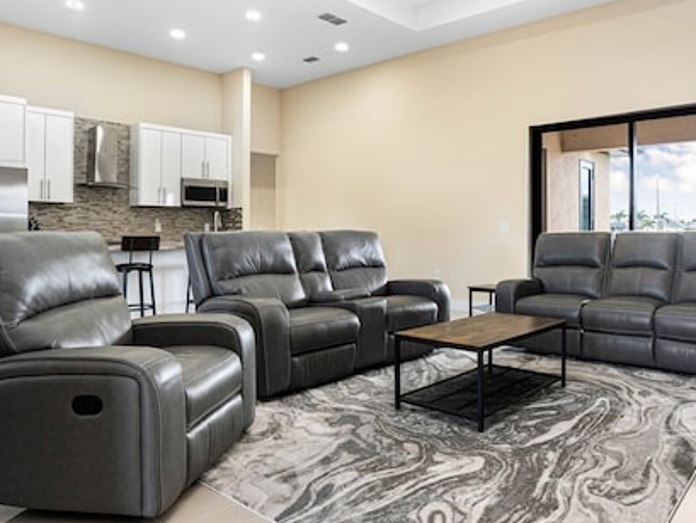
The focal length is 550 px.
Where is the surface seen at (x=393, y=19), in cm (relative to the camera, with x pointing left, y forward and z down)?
(-54, 626, -278)

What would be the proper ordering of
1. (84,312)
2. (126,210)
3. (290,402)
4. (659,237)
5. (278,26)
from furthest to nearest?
1. (126,210)
2. (278,26)
3. (659,237)
4. (290,402)
5. (84,312)

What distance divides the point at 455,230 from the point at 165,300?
372 centimetres

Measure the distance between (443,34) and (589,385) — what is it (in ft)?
15.7

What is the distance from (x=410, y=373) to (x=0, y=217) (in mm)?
4695

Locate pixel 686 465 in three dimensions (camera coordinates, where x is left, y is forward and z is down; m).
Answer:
(-1.44, 2.17, 0.87)

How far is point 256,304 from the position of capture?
10.8ft

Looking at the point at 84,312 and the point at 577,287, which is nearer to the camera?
the point at 84,312

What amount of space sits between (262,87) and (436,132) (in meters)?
3.47

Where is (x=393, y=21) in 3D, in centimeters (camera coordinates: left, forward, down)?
(-54, 627, -276)

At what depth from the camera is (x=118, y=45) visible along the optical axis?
746 cm

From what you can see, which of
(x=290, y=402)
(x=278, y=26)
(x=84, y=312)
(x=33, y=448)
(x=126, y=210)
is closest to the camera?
(x=33, y=448)

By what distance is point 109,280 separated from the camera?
2.79 metres

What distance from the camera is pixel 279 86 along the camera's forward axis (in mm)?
9150

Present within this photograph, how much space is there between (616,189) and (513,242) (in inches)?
50.8

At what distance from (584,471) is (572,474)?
0.07 m

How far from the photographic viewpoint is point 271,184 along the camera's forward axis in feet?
31.1

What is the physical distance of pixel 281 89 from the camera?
9.34 meters

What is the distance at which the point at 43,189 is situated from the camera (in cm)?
678

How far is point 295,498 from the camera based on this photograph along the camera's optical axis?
2.10 meters

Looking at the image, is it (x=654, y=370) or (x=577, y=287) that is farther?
(x=577, y=287)

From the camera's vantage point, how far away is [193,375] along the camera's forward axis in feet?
7.30

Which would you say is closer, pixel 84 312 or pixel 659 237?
pixel 84 312
